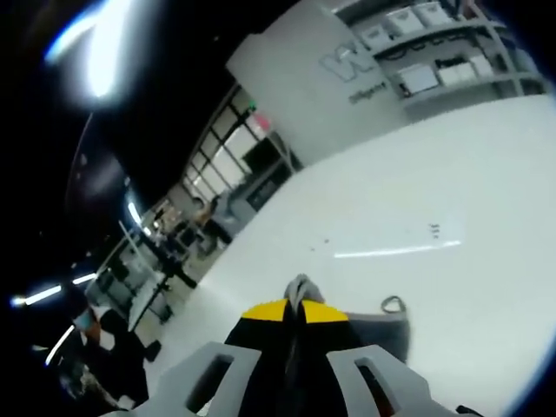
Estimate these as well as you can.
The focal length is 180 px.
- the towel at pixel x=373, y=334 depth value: 148 mm
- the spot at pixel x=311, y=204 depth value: 546 mm
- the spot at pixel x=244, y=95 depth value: 2961 mm
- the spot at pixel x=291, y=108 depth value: 2225 mm
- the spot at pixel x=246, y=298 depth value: 360 mm
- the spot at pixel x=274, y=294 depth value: 319 mm
